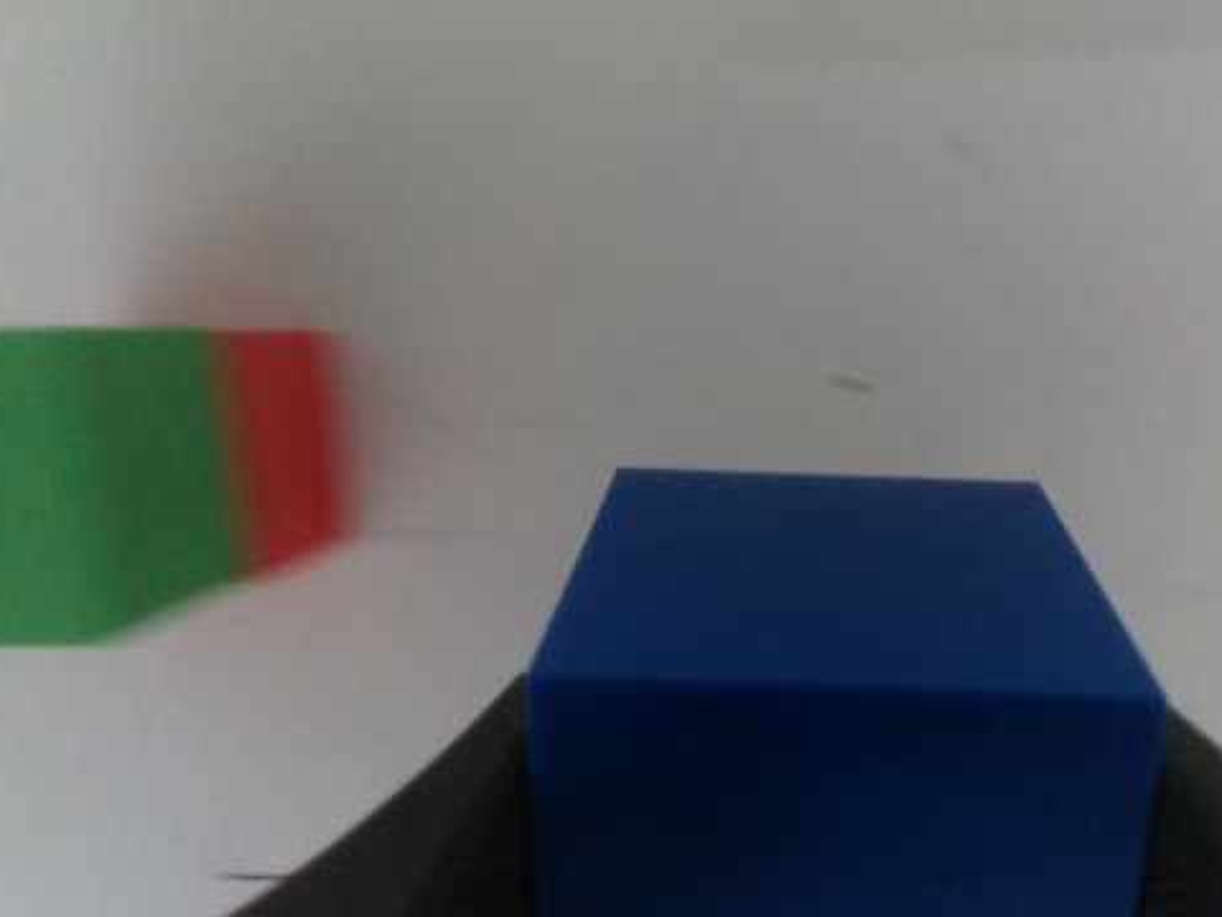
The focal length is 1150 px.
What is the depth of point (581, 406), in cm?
27.6
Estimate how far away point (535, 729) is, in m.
0.103
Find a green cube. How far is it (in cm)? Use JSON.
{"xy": [72, 485], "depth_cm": 17.1}
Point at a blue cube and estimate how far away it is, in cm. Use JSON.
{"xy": [841, 689], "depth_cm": 10.3}
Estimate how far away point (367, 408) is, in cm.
27.7
